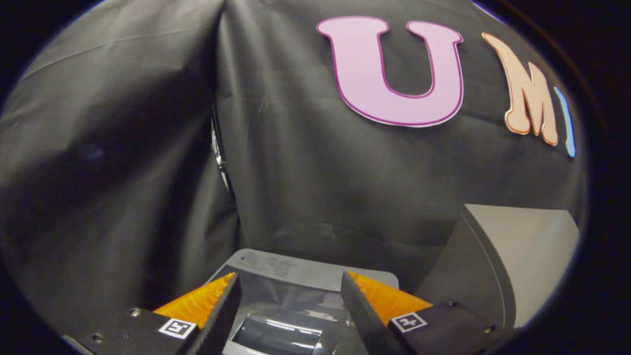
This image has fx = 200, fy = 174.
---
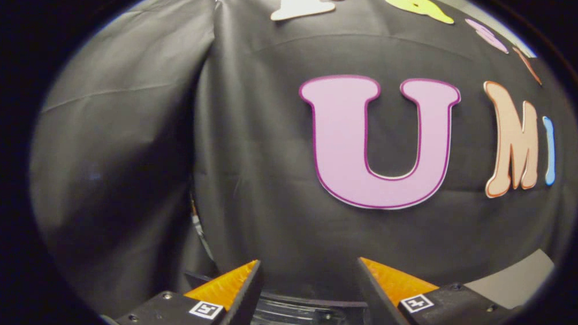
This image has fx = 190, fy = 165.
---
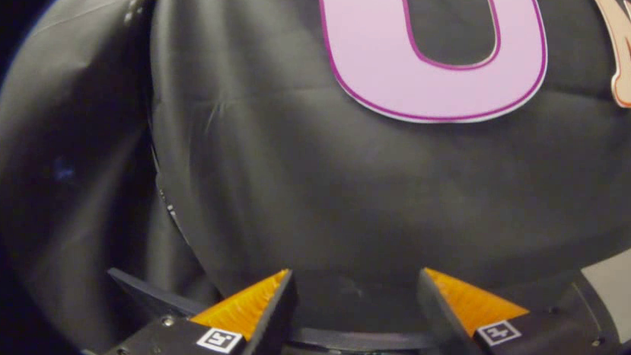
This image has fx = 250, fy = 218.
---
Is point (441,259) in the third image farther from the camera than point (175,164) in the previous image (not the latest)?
no
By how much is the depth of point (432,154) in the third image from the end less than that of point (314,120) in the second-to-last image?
5.1 cm
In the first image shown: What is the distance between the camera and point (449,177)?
26.9 cm
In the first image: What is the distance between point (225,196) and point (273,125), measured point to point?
19.2 cm
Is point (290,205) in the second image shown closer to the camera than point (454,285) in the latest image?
no
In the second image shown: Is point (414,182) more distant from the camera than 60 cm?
no
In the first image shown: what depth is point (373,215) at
31.8 cm
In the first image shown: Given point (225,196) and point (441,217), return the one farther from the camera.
point (225,196)
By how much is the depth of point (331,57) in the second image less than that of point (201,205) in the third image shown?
7.3 cm
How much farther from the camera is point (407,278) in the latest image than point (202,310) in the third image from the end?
21.5 cm
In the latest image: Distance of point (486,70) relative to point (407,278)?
30.4 cm
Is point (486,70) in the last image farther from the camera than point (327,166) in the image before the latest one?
no
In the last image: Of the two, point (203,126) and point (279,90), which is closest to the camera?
point (279,90)
